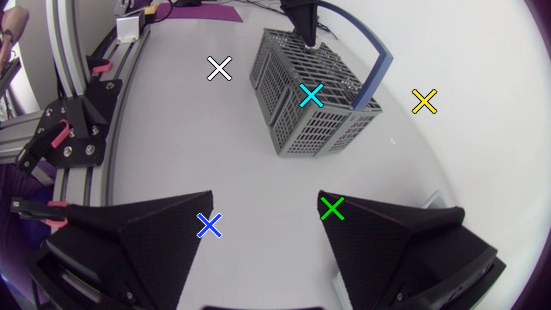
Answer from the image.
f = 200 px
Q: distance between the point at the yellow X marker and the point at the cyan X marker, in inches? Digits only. 26.1
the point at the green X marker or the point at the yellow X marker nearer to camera point at the green X marker
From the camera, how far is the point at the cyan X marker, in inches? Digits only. 8.6
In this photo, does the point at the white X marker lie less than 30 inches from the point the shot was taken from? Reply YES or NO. YES
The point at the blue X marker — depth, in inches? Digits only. 8.3
